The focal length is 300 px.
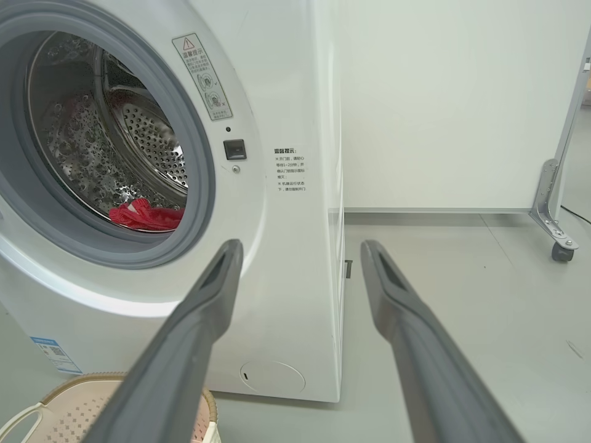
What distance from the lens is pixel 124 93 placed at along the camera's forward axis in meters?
0.622

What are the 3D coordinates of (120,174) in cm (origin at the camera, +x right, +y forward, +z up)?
(-37.8, 64.8, 10.2)

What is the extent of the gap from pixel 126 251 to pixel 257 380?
27.5 centimetres

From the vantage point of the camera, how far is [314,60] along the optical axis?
23.5 centimetres

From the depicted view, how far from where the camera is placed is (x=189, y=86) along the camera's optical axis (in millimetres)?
272

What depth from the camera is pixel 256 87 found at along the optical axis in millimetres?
249

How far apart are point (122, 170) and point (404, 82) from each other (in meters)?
0.683

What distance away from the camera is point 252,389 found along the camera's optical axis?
19.21 inches

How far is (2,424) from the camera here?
19.89 inches

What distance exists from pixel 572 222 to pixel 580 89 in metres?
0.424

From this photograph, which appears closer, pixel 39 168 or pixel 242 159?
pixel 242 159

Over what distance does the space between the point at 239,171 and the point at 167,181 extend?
47.8 cm

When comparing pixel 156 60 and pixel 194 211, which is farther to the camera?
pixel 194 211

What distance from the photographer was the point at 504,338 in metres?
0.590

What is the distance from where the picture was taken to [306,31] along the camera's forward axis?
0.737ft

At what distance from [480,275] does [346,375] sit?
43.9 cm

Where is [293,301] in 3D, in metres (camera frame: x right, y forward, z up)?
(-0.002, 0.372, -0.098)

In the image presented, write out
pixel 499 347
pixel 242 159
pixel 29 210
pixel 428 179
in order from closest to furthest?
pixel 242 159 < pixel 29 210 < pixel 499 347 < pixel 428 179

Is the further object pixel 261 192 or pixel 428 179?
pixel 428 179

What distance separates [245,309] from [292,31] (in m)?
0.309

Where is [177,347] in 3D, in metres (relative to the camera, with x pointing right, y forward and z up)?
(-0.024, 0.063, -0.026)

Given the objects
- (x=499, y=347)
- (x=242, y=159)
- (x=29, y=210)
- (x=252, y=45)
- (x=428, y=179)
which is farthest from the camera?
(x=428, y=179)

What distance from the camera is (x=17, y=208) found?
0.376 metres
